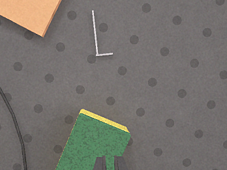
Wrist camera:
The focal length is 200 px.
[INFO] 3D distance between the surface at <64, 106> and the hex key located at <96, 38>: 8.6cm.
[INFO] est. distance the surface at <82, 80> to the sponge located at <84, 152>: 7.9cm.
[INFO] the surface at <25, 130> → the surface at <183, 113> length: 18.7cm.
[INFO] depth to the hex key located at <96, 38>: 22.8cm.
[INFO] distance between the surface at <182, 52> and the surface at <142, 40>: 4.9cm.
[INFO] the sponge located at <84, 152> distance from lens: 20.7cm.
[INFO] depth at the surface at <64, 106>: 23.3cm.
